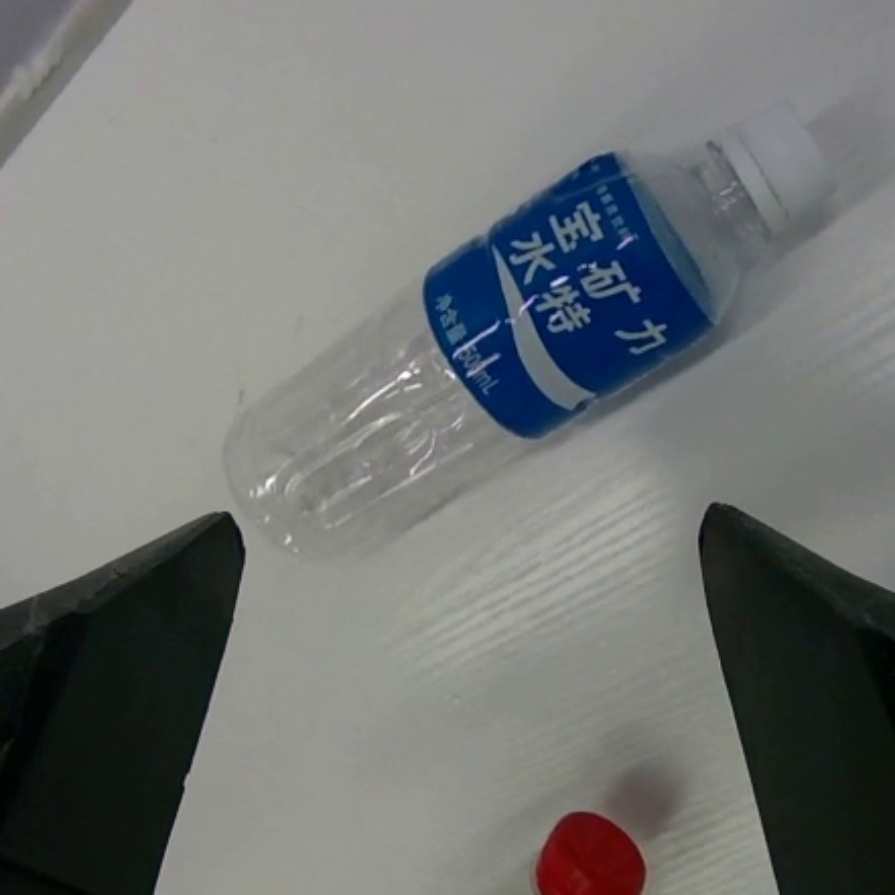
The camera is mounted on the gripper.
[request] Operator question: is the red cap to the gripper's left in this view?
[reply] No.
